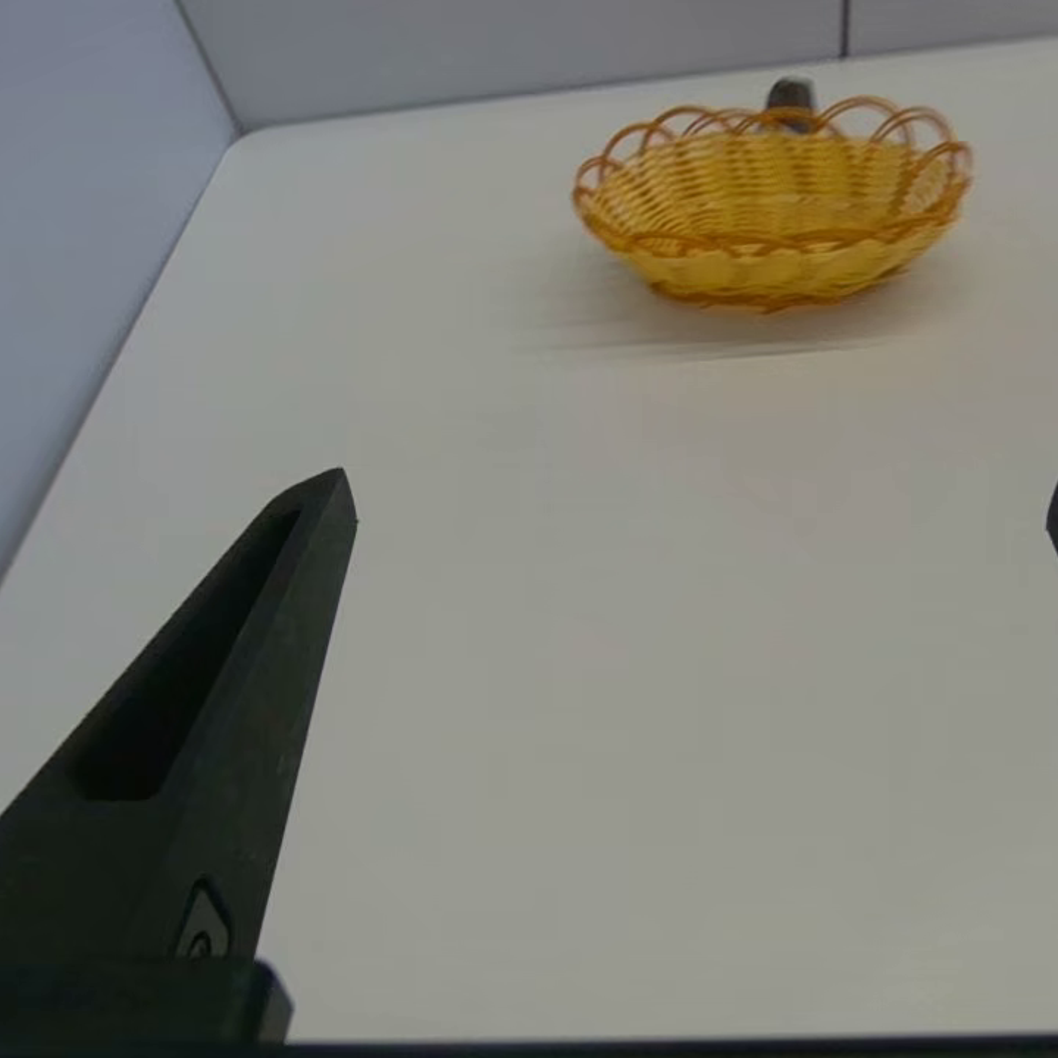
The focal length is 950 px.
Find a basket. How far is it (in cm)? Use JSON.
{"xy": [763, 207], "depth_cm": 48.0}
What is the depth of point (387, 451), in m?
0.429
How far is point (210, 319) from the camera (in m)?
0.513
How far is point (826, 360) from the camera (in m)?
0.428
